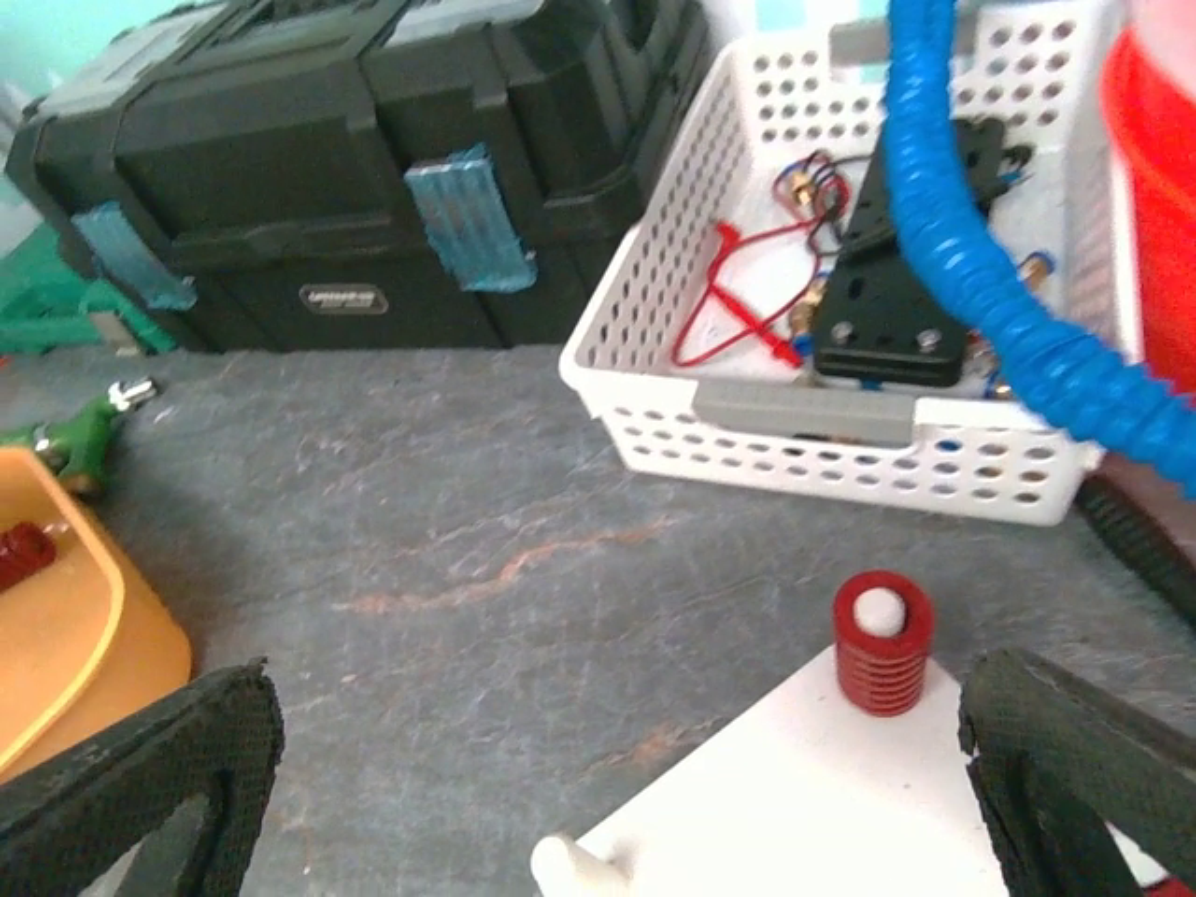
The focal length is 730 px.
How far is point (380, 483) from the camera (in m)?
0.41
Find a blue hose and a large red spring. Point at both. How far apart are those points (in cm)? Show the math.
Blue hose: pixel (1069, 378), depth: about 20.8 cm
Large red spring: pixel (882, 630), depth: about 21.7 cm
Difference in the image plane: about 9.0 cm
Depth difference = 21.7 - 20.8 = 0.9 cm
Total distance = sqrt(difference in the image plane^2 + depth difference^2) = sqrt(9.0^2 + 0.9^2) = 9.0 cm
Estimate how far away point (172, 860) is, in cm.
8.1
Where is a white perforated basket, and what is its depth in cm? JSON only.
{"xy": [778, 98], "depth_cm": 45.6}
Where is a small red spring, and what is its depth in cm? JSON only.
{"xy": [27, 550], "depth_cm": 43.4}
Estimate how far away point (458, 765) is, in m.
0.30
